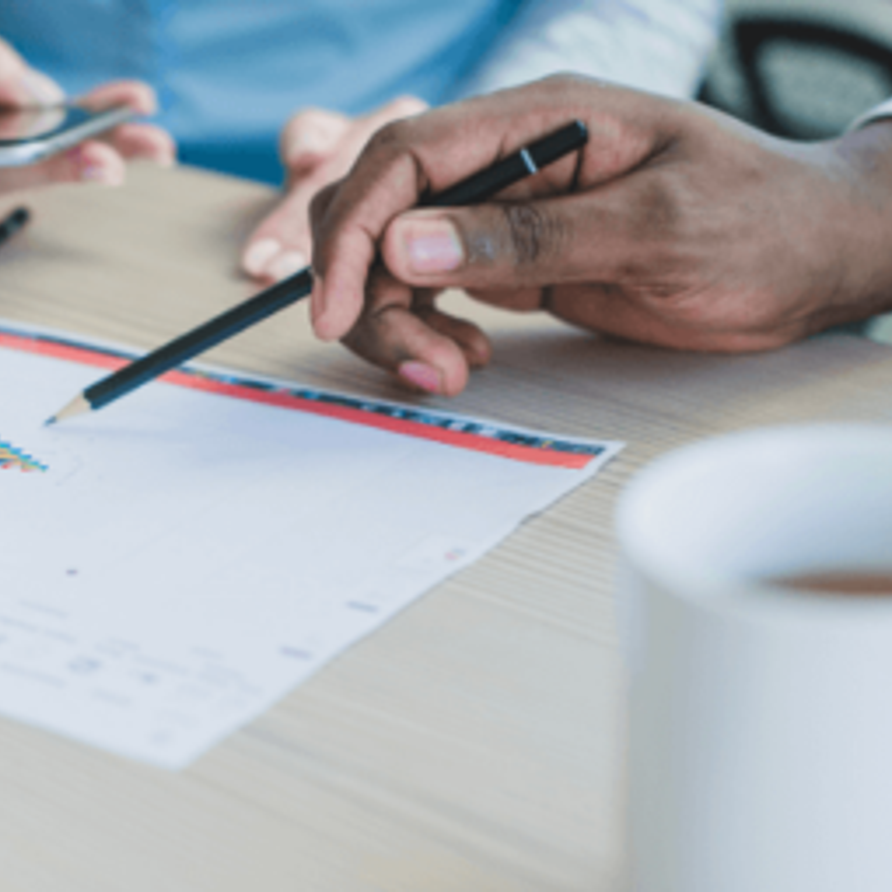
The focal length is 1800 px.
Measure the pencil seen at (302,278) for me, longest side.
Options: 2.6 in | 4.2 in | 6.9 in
6.9 in
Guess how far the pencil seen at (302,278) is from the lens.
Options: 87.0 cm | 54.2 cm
54.2 cm
